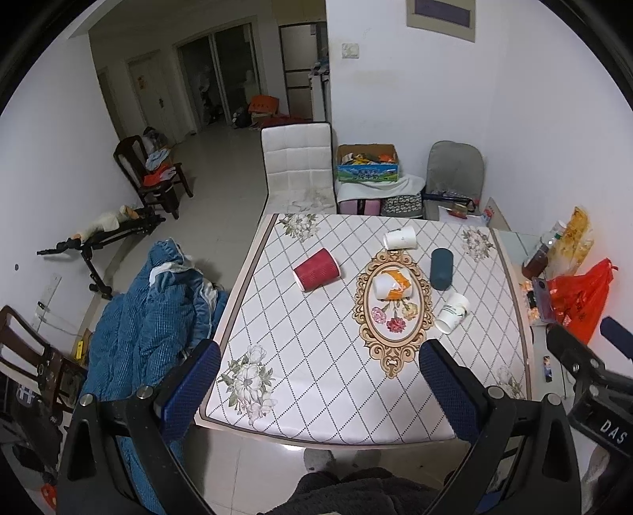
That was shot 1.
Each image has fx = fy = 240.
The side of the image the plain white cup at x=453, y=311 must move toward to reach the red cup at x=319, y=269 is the left.
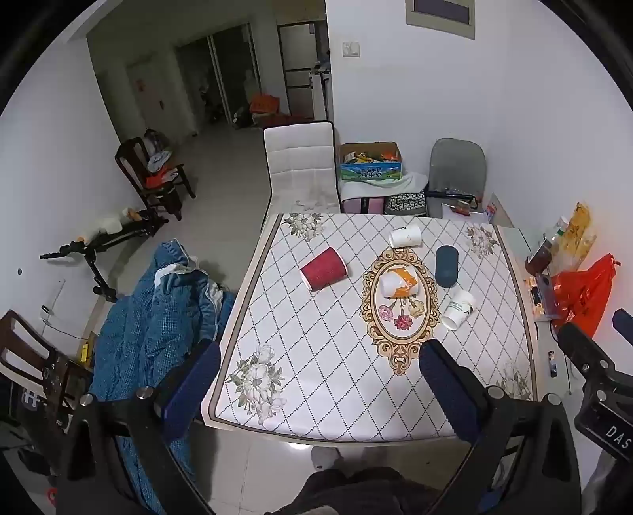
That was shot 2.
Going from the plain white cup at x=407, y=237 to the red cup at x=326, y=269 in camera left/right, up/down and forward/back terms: 25 cm to the left, 10 cm down and 7 cm back.
